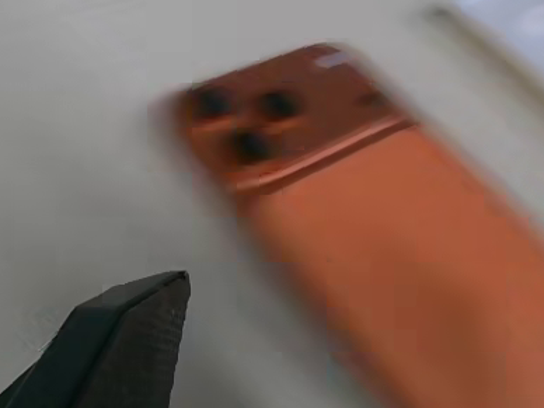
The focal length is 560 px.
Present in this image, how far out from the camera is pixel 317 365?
5.27 inches

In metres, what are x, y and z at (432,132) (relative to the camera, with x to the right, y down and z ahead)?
(0.057, -0.025, 0.194)

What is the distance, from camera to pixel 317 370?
0.133 meters

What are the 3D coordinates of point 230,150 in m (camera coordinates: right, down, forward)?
(-0.012, -0.016, 0.168)

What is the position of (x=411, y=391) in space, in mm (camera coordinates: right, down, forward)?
(33, 45, 127)

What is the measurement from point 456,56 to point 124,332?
19.2 cm

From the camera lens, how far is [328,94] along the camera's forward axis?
0.185 m

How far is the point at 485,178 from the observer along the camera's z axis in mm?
183

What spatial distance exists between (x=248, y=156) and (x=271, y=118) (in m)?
0.017

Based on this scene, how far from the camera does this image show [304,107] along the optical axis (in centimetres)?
18.0

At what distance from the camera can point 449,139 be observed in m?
0.193

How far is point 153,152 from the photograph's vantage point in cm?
17.2

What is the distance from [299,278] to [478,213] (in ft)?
0.194

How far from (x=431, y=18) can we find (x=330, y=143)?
10.2 cm

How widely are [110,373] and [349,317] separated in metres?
0.080

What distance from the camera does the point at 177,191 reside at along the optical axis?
16.5 cm

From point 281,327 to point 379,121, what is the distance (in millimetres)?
79

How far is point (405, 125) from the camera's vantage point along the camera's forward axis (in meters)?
0.181
